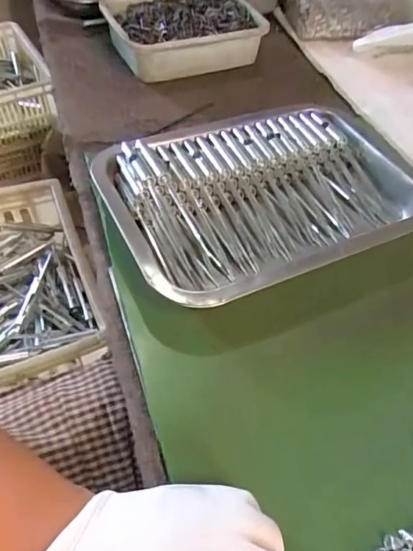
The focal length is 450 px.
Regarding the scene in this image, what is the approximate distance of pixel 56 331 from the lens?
72.9 cm

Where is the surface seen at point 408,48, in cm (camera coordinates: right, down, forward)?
(25.2, -28.0, 56.7)

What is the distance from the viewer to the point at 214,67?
21.59 inches

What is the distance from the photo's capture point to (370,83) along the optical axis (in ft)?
1.851

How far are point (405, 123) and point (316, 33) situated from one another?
203 mm

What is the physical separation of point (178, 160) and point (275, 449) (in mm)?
251

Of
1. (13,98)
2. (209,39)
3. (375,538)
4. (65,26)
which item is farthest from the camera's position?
(13,98)

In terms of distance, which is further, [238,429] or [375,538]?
[238,429]

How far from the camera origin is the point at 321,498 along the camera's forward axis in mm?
264

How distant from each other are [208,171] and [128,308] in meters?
0.139

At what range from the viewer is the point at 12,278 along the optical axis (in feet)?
2.541

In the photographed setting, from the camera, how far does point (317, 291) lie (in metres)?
0.338

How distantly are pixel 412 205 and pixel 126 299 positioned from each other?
249mm

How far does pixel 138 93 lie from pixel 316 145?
24.5 cm

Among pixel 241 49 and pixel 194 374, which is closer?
pixel 194 374

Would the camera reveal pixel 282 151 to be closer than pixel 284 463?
No

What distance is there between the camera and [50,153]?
3.721 ft

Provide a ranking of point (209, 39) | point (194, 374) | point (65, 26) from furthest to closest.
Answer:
point (65, 26)
point (209, 39)
point (194, 374)

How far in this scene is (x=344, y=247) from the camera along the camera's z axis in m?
0.334

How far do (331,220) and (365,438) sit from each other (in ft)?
0.632

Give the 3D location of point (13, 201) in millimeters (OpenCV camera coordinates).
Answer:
(-332, -125, 801)

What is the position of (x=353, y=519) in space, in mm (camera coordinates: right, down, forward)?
(88, 146, 254)

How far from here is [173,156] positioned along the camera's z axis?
39.9 centimetres
